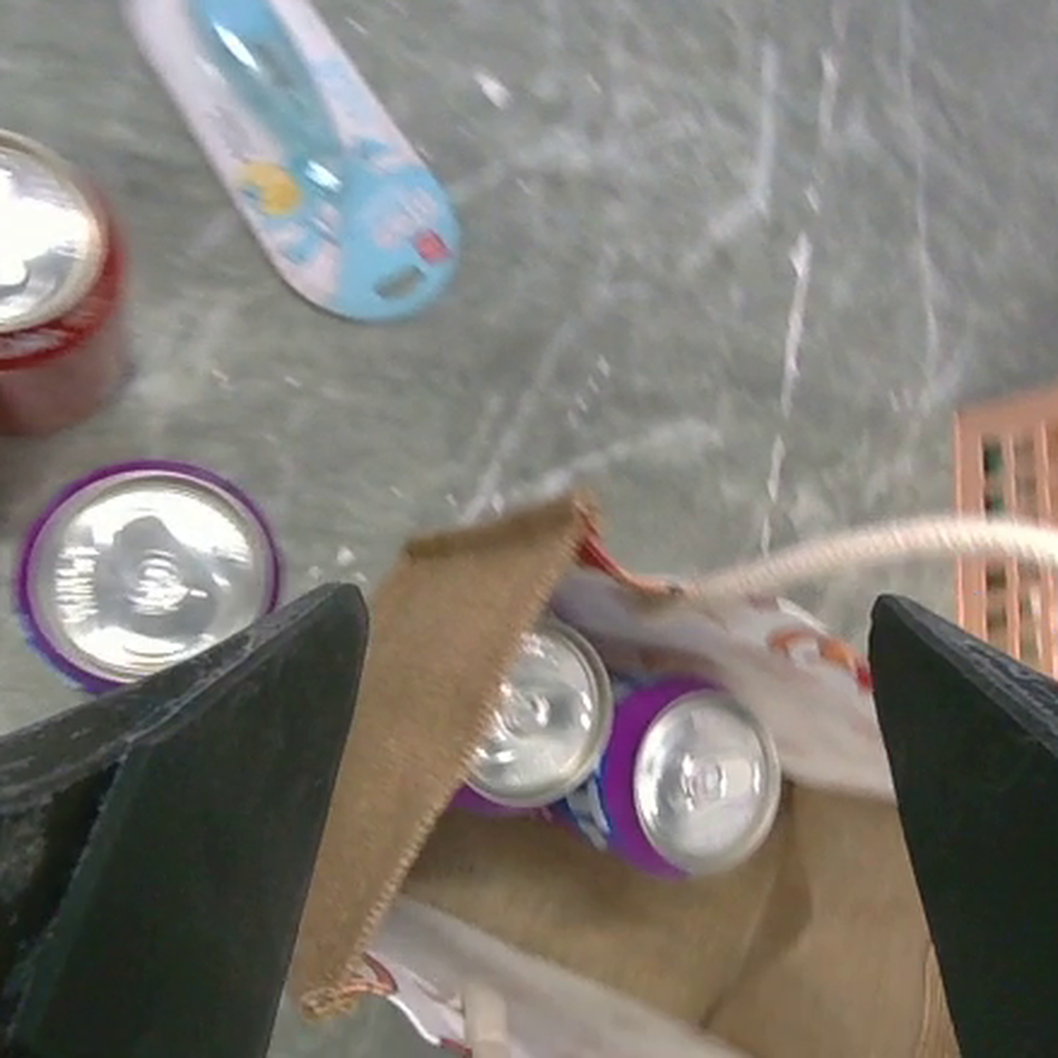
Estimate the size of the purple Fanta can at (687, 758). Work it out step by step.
True size ≈ 6.1 cm
Opposite edges: (637, 866), (720, 690)
Size in pixels = √((720 - 637)² + (866 - 690)²) = 195 px
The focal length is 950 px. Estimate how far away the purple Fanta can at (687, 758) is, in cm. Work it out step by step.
Distance = focal length × true size / size in pixels = 950 × 6.1 / 195 = 29.7 cm
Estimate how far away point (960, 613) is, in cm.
50.6
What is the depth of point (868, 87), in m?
0.537
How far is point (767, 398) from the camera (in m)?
0.474
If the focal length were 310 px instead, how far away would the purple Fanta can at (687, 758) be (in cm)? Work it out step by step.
Distance = focal length × true size / size in pixels = 310 × 6.1 / 195 = 9.7 cm
